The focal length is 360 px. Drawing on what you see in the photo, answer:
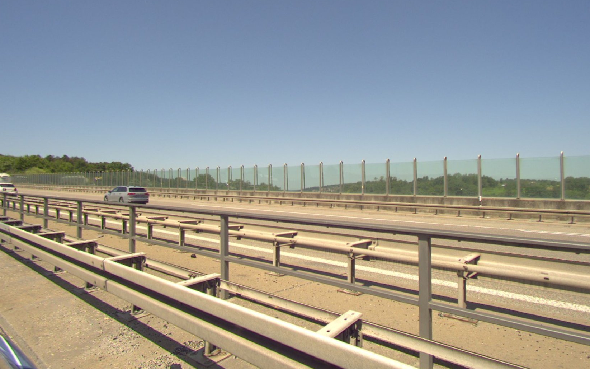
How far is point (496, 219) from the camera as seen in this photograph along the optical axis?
19.7 m

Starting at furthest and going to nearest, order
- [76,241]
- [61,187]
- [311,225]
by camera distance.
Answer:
[61,187], [311,225], [76,241]

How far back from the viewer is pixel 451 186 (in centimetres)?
2238

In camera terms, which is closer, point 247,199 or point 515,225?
point 515,225

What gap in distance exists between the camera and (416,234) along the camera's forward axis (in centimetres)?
1238

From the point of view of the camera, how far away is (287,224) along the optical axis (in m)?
14.9

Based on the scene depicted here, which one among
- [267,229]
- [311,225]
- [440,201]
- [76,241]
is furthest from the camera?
[440,201]

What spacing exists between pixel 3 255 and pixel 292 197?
24.8 m

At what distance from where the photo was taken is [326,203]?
2712cm

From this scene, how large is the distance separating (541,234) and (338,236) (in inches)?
310

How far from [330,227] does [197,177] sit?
29.6 meters

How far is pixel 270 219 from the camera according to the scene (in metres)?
17.6

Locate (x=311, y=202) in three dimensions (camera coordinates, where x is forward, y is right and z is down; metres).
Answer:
(28.08, 1.28, 1.35)

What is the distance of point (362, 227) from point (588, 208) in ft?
40.4

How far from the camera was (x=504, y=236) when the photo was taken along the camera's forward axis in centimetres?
1242

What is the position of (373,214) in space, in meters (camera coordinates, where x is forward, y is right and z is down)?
(23.79, 5.24, 1.94)

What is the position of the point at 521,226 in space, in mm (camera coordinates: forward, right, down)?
(16844, 10660, 1913)

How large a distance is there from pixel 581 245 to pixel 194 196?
1359 inches

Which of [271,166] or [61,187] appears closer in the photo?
[271,166]

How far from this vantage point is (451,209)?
2106 cm

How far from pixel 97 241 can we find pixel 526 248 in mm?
10661

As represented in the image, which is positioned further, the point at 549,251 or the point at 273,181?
the point at 273,181

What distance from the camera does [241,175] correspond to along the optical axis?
3563 centimetres
